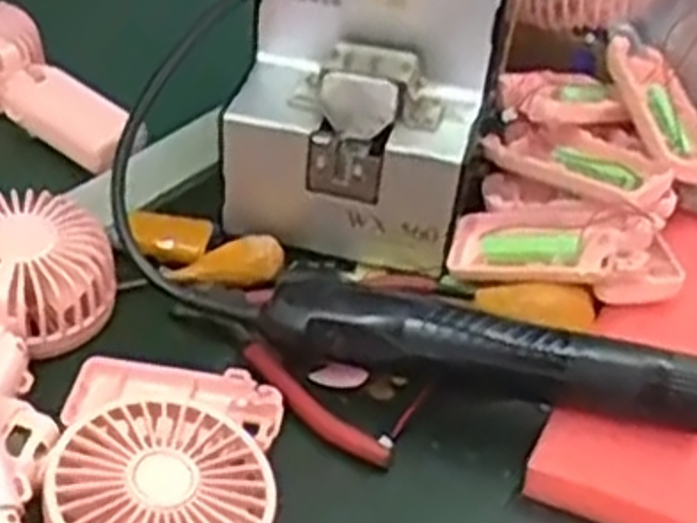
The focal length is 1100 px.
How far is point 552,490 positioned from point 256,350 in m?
0.153

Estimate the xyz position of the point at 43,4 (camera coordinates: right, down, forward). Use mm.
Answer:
(-271, -228, 984)

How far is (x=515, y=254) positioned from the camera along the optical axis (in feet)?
1.830

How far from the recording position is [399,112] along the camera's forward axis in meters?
0.551

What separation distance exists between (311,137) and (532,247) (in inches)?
4.80

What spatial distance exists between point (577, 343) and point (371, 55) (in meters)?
0.173

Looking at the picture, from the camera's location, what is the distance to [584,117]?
601 mm

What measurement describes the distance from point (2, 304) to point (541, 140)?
0.943 ft

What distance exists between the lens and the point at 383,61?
1.815 ft

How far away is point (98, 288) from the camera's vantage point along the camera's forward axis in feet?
1.722

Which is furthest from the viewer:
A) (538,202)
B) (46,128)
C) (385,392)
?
(46,128)

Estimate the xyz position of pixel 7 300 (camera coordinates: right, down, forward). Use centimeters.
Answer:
(-15.8, 1.8, 50.1)

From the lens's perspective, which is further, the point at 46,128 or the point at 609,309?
the point at 46,128

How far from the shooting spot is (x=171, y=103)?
25.45 inches

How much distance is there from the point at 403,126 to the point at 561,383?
14.9 centimetres

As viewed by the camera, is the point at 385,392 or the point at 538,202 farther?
the point at 538,202

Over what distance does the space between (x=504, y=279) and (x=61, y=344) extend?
0.218 metres

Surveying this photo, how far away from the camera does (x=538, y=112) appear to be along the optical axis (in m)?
0.588

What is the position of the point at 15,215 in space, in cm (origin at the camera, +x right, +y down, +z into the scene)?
(-16.0, -2.3, 52.4)

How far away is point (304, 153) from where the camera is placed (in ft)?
1.834

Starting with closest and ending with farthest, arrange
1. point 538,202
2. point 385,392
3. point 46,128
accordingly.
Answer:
1. point 385,392
2. point 538,202
3. point 46,128

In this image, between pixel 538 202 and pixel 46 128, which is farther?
pixel 46 128

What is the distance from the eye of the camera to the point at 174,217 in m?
0.595
